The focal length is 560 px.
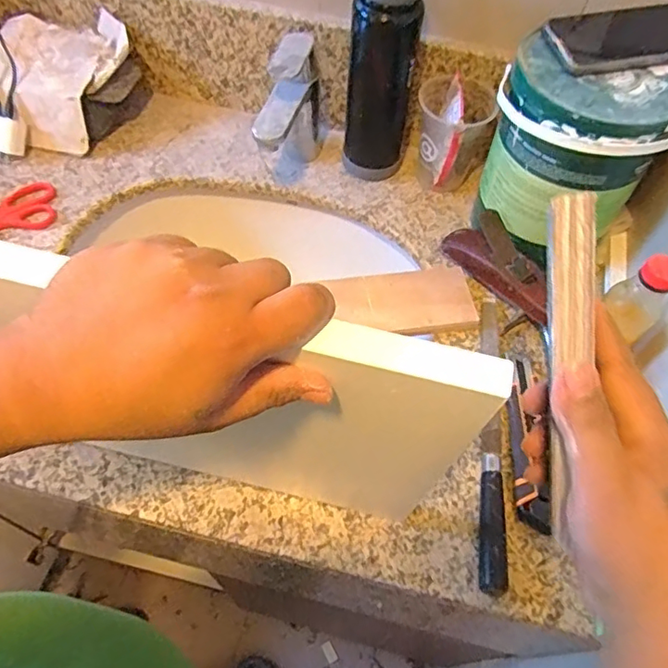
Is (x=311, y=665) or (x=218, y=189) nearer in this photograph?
(x=218, y=189)

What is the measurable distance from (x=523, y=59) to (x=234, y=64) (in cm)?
40.5

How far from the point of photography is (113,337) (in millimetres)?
237

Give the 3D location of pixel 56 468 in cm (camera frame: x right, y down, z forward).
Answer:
(-27.0, 13.2, 53.9)

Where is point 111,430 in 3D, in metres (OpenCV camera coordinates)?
(-0.098, 0.043, 0.245)

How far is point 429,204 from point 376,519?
1.412ft

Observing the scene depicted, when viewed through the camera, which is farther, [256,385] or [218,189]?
[218,189]

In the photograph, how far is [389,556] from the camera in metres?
0.503

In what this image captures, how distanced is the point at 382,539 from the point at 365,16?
0.551 metres

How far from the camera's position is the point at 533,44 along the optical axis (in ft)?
1.883

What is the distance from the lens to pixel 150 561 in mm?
1202

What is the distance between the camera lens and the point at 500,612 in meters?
0.481

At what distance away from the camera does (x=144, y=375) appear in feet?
0.773

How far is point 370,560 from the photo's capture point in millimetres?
501

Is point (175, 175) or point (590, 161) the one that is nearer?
point (590, 161)

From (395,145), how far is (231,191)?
231mm

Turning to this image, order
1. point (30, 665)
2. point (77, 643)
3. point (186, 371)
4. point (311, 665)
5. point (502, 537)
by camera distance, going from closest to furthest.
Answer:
point (186, 371), point (30, 665), point (77, 643), point (502, 537), point (311, 665)

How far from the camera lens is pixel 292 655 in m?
1.233

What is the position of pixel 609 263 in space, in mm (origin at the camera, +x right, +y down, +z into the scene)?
(340, -86, 685)

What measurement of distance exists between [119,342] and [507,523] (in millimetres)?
424

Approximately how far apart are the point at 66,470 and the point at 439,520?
0.365m

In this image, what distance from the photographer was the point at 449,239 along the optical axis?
0.685m

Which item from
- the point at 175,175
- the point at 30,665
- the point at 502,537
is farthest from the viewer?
the point at 175,175
